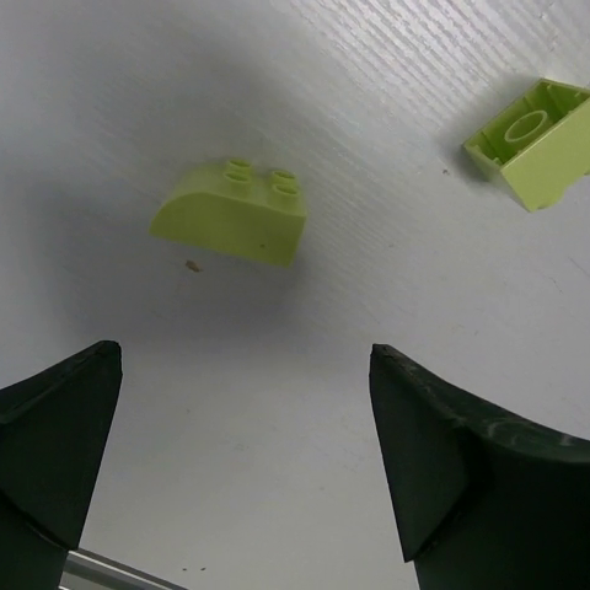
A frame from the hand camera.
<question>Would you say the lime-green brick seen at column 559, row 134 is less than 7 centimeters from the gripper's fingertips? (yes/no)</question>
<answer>no</answer>
